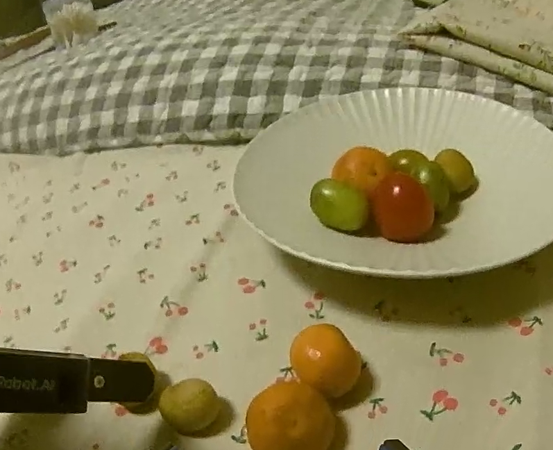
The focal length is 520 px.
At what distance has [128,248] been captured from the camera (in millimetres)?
353

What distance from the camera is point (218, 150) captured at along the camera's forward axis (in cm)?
43.4

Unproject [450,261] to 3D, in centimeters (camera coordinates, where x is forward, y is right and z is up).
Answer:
(25.2, 8.8, -1.6)

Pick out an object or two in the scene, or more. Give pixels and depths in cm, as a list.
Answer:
- white plate (508, 153): 32.2 cm
- red fruit (404, 207): 27.8 cm
- checked quilt (168, 69): 47.6 cm

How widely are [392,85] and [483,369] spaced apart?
0.251 m

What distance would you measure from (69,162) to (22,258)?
14.9 cm

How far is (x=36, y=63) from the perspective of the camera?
2.018 ft

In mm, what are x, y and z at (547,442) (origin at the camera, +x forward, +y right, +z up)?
(184, 117, -88)

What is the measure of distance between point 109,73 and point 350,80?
0.816ft

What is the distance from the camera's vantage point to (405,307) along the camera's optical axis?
26.3 cm

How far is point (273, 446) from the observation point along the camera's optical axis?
0.629ft

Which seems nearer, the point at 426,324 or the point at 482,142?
the point at 426,324

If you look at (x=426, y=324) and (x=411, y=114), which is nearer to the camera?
(x=426, y=324)

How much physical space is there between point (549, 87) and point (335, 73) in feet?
0.569

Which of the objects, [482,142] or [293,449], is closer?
[293,449]

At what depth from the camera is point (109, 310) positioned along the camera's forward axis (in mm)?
303

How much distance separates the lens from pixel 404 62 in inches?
16.19

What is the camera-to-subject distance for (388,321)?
25.7 centimetres
